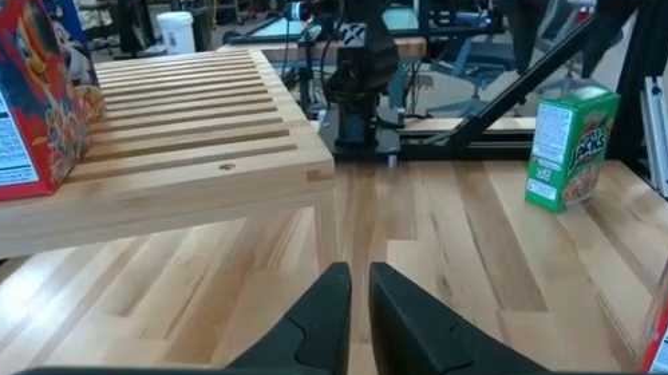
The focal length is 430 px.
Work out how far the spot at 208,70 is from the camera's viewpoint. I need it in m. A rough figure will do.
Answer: 0.45 m from the camera.
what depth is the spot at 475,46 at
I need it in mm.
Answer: Around 2816 mm.
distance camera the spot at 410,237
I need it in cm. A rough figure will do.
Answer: About 45 cm.
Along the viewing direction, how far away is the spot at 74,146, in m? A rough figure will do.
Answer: Around 0.24 m.
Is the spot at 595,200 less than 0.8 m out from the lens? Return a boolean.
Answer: True
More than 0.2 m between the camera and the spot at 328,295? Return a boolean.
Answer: False
